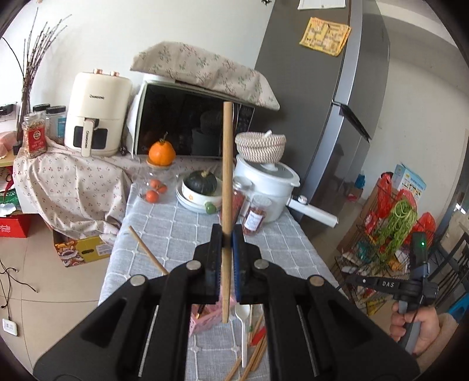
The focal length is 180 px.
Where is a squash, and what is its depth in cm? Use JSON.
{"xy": [201, 181], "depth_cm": 56.2}
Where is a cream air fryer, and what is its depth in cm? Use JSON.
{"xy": [100, 97], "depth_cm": 41.7}
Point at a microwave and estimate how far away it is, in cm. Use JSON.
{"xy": [183, 110], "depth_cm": 55.8}
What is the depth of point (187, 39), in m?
0.668
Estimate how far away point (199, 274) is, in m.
0.075
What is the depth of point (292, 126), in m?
0.762
